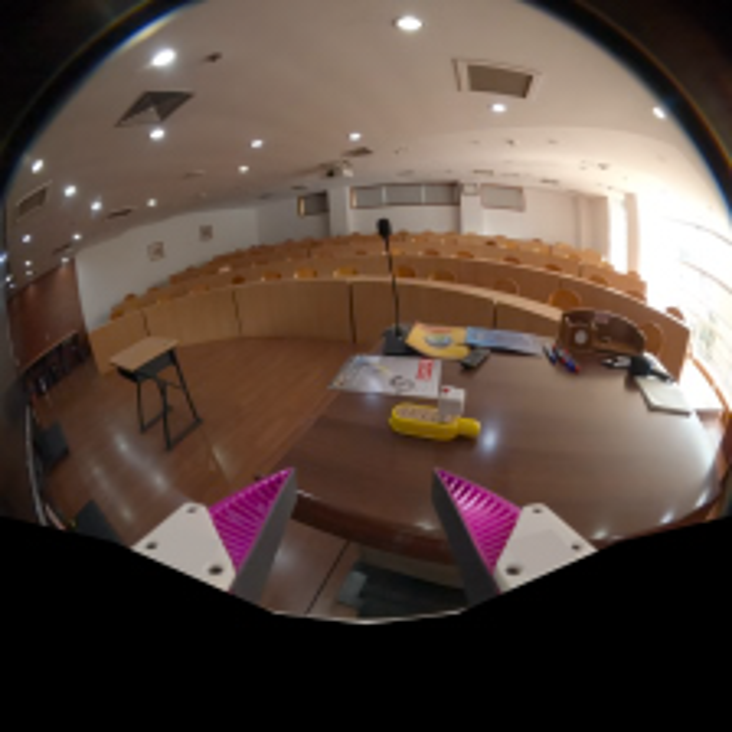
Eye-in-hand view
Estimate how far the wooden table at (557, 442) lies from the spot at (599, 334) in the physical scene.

~2.3 ft

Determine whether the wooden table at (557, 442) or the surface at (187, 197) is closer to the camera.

The wooden table at (557, 442) is closer to the camera.

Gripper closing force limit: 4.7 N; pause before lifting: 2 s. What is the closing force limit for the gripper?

4.7 N

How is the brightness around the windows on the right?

The window area is very bright and washed out.

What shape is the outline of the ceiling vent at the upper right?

Roughly rectangular

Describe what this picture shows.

A gripper with magenta ridged fingers faces a brown desk holding a yellow bottle-shaped item, papers and other small objects, in a lecture hall with curved rows of wooden seating.

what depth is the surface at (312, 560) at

I'd estimate 3.9 ft.

